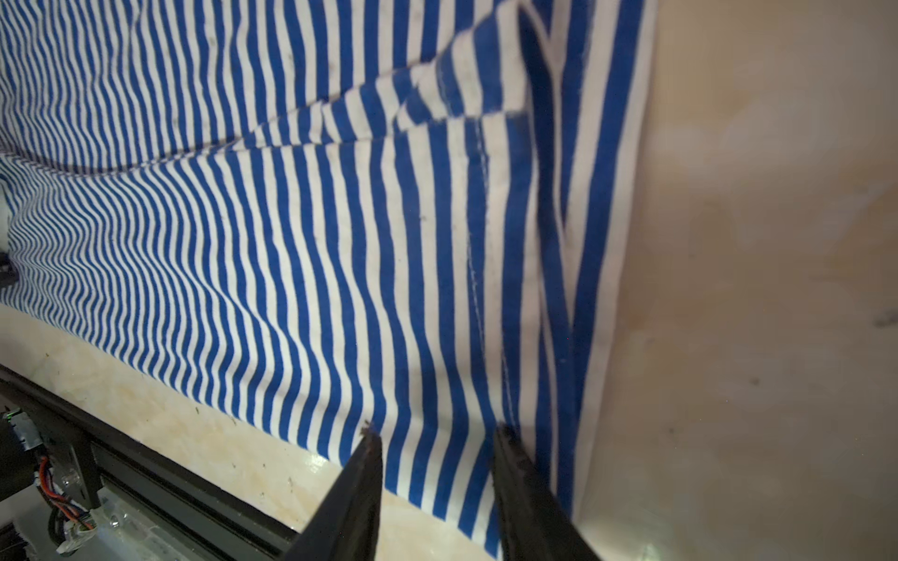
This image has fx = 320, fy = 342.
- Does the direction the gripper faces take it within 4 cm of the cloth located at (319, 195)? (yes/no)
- No
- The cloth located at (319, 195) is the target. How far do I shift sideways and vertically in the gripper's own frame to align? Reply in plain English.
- To center the cloth located at (319, 195) on the tool axis, the gripper moves 3.7 cm to the left and 6.1 cm up.
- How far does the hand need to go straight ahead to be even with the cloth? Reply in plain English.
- To be level with the cloth, the gripper must still advance 4.1 cm.
